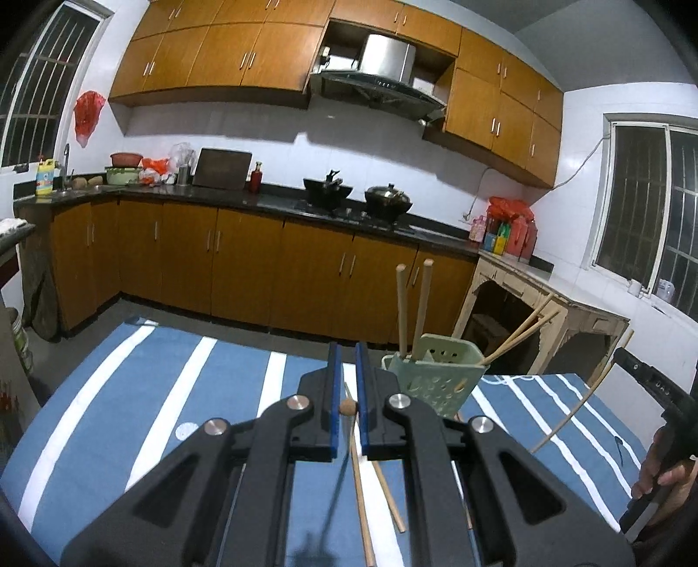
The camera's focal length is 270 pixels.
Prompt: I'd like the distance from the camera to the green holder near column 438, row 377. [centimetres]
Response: approximately 30 cm

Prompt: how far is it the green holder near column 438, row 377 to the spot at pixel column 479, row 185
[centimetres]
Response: approximately 213 cm

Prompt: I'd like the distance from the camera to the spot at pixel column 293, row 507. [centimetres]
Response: approximately 21 cm

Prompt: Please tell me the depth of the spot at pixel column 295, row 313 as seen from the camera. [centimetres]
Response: approximately 156 cm

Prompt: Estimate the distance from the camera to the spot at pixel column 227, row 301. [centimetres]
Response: approximately 148 cm

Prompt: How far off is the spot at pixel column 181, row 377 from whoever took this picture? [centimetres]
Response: approximately 33 cm

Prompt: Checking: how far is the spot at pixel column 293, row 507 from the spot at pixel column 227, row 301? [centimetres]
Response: approximately 144 cm

